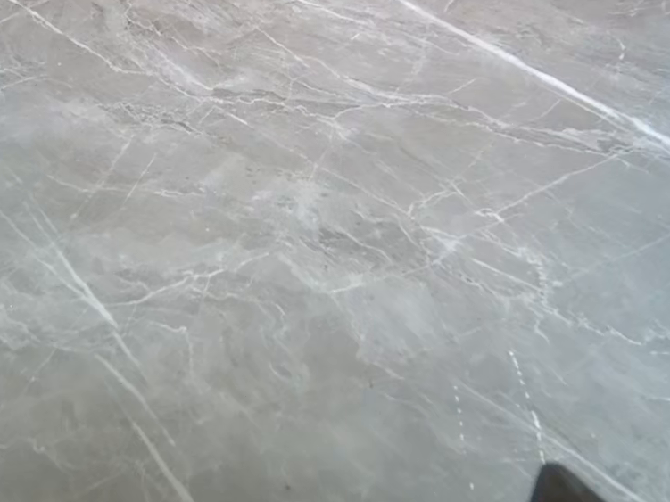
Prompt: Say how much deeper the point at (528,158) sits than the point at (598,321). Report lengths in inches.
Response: Approximately 1.4 in

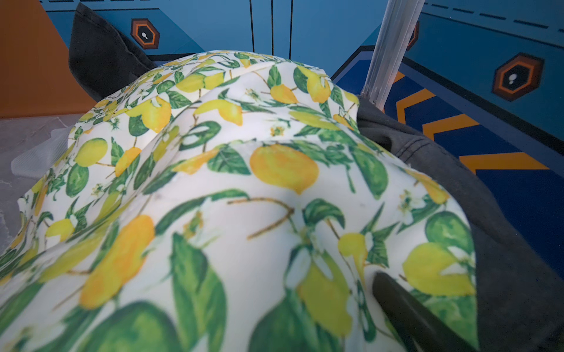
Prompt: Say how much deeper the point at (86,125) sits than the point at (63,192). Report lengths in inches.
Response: Approximately 4.5 in

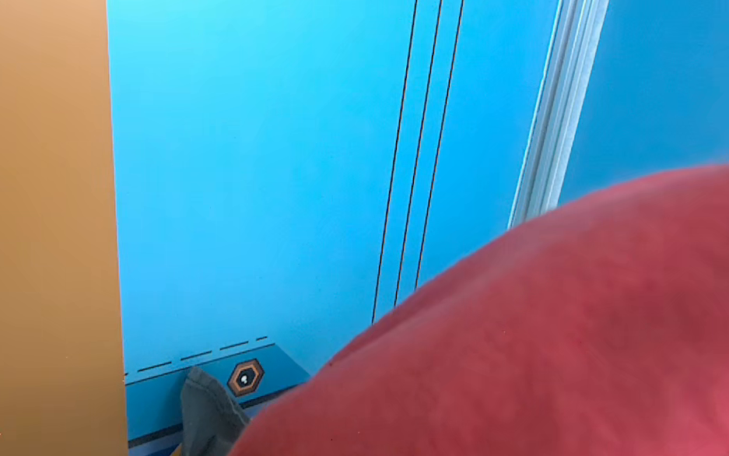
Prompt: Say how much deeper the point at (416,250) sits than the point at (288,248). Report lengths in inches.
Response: Approximately 5.2 in

